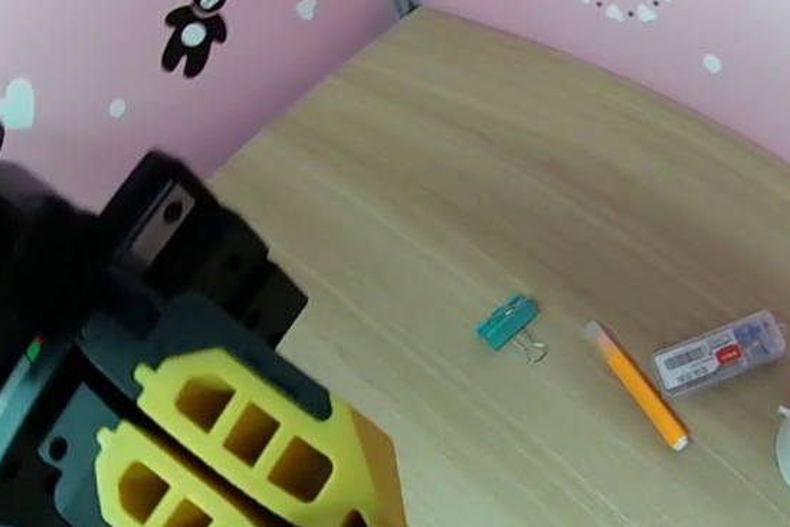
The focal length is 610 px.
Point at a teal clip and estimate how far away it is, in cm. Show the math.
Position in the image: (508, 321)
Endpoints: (497, 308), (543, 358)
Apparent size = √((543 − 497)² + (358 − 308)²) = 68 px
Real size ≈ 5.9 cm
Distance from the camera = focal length × real size ÷ apparent size = 610 × 5.9 ÷ 68 = 52.9 cm
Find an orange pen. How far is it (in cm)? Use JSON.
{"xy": [620, 365], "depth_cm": 45.1}
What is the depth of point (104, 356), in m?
0.119
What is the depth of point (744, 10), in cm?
41.6
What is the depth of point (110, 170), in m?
0.769
